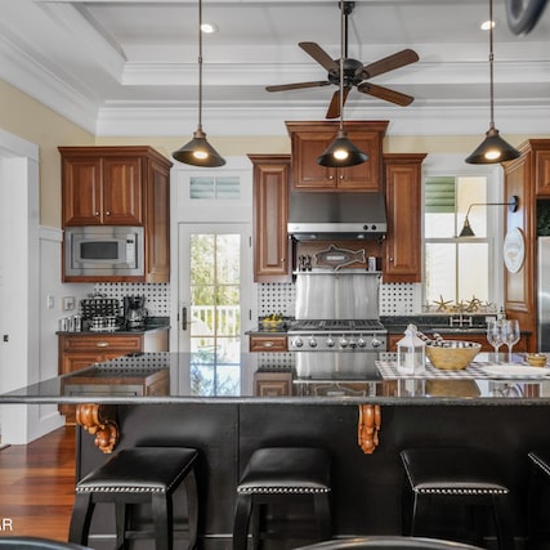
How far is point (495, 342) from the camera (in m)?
2.211
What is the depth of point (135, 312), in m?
4.754
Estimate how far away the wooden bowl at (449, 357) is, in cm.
210.9
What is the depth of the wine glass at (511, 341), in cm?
216.8
